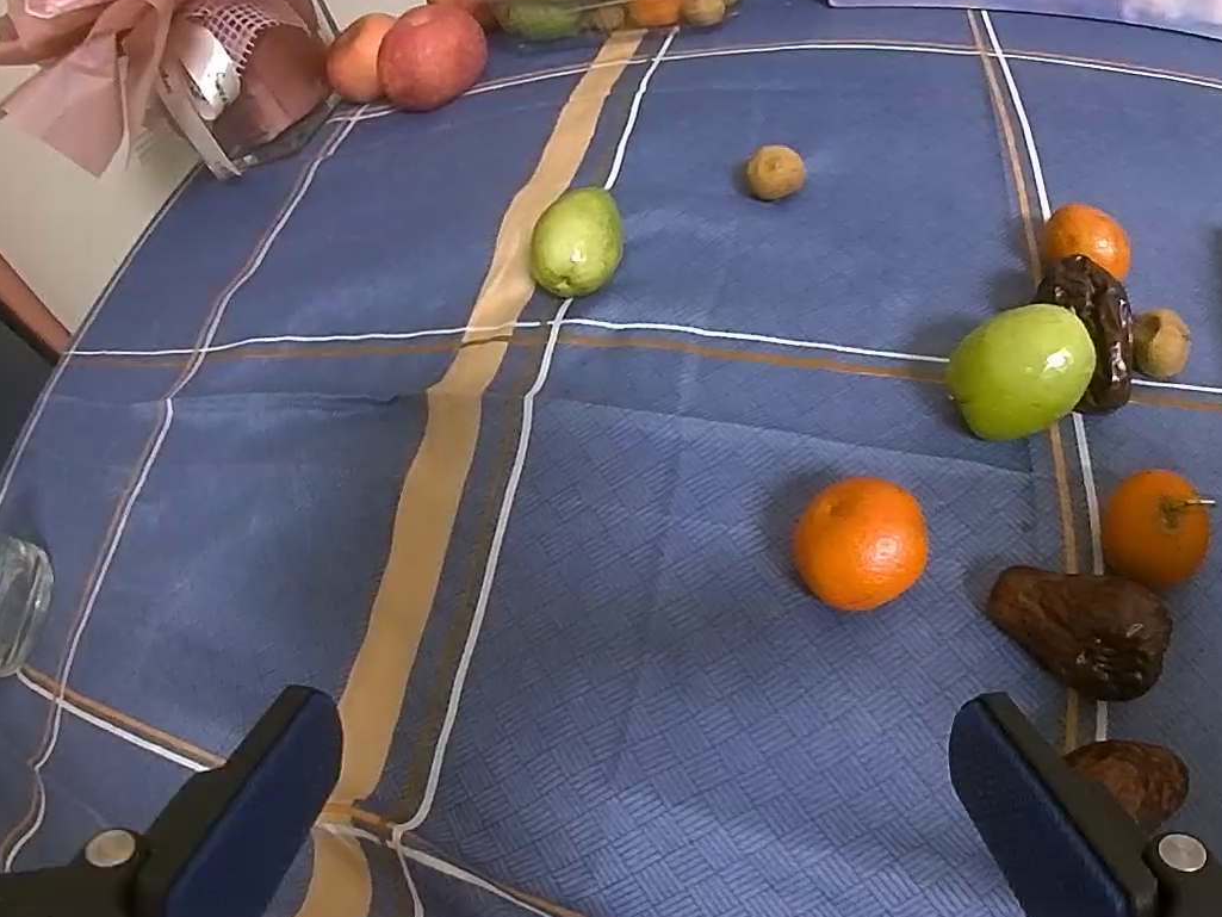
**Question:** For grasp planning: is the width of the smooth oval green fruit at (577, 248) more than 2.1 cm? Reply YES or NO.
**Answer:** YES.

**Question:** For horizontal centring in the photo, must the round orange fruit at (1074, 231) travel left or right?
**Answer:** left

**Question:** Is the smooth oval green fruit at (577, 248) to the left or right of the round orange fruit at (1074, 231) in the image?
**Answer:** left

